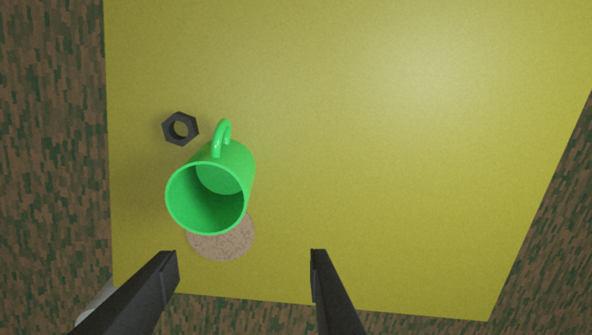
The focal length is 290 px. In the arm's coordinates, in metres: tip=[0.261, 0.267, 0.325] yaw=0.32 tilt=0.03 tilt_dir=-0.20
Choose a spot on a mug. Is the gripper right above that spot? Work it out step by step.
Mug: pixel (211, 186)
Going straight down, the gripper lands at: (269, 136)
Offset right in the image ≈ -0.084 m
Offset up in the image ≈ -0.071 m
Image right, in the arm's axes = (cos(yaw), sin(yaw)) = (cos(0.32), sin(0.32)) = (0.949, 0.315)
Image up, in the arm's axes = (-sin(yaw), cos(yaw)) = (-0.315, 0.949)
Move = offset right * image right + offset up * image up = -0.084 * (0.949, 0.315) + (-0.071) * (-0.315, 0.949) = (-0.057, -0.094) m
Goal = tip + move = (0.261, 0.267) + (-0.057, -0.094) = (0.204, 0.173) m
Length of the move = sqrt((-0.057)^2 + (-0.094)^2) = 0.110 m
Lined up (within 0.02 m)? 0.110 >= 0.02, so no
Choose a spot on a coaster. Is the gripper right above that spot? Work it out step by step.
Coaster: pixel (225, 241)
Going straight down, the gripper lands at: (269, 136)
Offset right in the image ≈ -0.070 m
Offset up in the image ≈ -0.161 m
Image right, in the arm's axes = (cos(yaw), sin(yaw)) = (cos(0.32), sin(0.32)) = (0.949, 0.315)
Image up, in the arm's axes = (-sin(yaw), cos(yaw)) = (-0.315, 0.949)
Move = offset right * image right + offset up * image up = -0.070 * (0.949, 0.315) + (-0.161) * (-0.315, 0.949) = (-0.016, -0.175) m
Goal = tip + move = (0.261, 0.267) + (-0.016, -0.175) = (0.245, 0.092) m
Length of the move = sqrt((-0.016)^2 + (-0.175)^2) = 0.176 m
Lined up (within 0.02 m)? 0.176 >= 0.02, so no
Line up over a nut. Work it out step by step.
Nut: pixel (174, 135)
Going straight down, the gripper lands at: (269, 136)
Offset right in the image ≈ -0.123 m
Offset up in the image ≈ 0.006 m
Image right, in the arm's axes = (cos(yaw), sin(yaw)) = (cos(0.32), sin(0.32)) = (0.949, 0.315)
Image up, in the arm's axes = (-sin(yaw), cos(yaw)) = (-0.315, 0.949)
Move = offset right * image right + offset up * image up = -0.123 * (0.949, 0.315) + 0.006 * (-0.315, 0.949) = (-0.119, -0.033) m
Goal = tip + move = (0.261, 0.267) + (-0.119, -0.033) = (0.142, 0.234) m
Length of the move = sqrt((-0.119)^2 + (-0.033)^2) = 0.123 m
Lined up before the move (within 0.02 m)? 0.123 >= 0.02, so no
